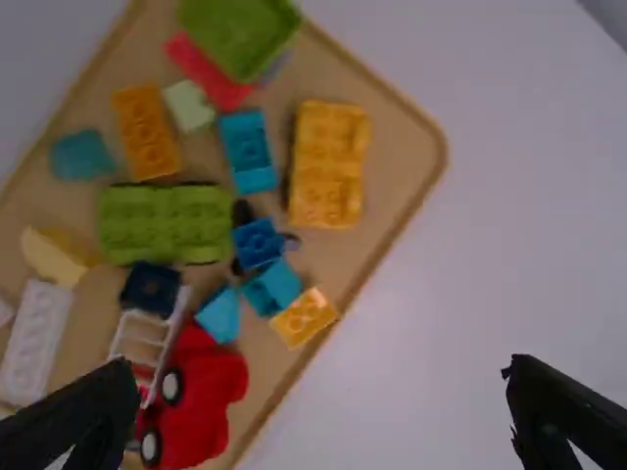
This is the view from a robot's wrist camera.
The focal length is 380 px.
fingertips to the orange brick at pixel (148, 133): 24.7 cm
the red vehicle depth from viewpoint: 27.3 cm
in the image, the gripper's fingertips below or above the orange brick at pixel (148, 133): Below
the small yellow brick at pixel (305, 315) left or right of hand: Left
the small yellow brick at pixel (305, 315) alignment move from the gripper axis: 1.4 cm left, then 11.5 cm down
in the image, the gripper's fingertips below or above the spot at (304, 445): Above
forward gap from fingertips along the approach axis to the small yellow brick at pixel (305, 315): 17.4 cm
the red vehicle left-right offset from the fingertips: 8.7 cm left
